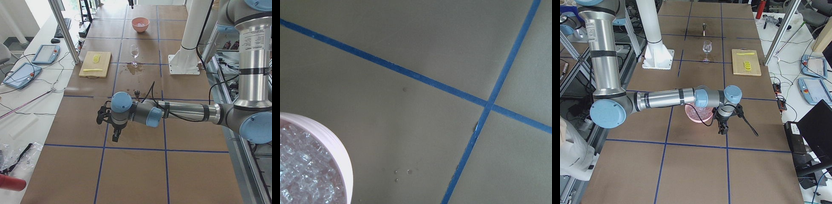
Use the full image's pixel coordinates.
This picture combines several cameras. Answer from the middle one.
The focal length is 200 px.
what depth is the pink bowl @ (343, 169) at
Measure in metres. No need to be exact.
0.23
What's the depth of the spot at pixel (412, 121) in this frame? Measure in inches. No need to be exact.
12
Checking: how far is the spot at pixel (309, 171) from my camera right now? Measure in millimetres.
272
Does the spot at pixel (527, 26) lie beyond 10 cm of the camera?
Yes.
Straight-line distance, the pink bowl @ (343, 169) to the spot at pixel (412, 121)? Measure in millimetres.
121
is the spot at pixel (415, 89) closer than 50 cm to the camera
Yes.
